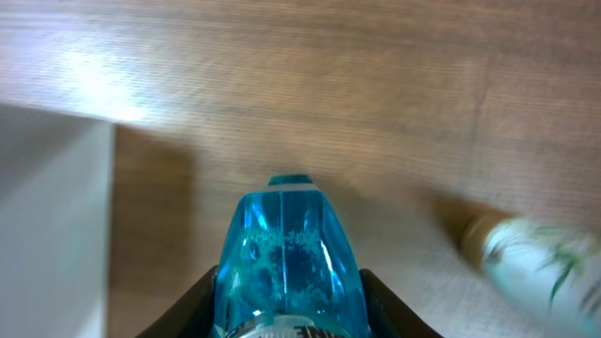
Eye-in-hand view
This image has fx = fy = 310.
In camera coordinates, the point at column 435, row 252 has a depth of 20.3cm.
The point at column 63, row 146 lies at a distance from the point at column 129, row 258 of about 9.1cm.
When the point at column 113, row 127 and the point at column 63, row 146 are compared by camera distance, the farther is the point at column 113, row 127.
Straight-line distance, the point at column 113, row 127 to the point at column 168, row 162: 4.7cm.
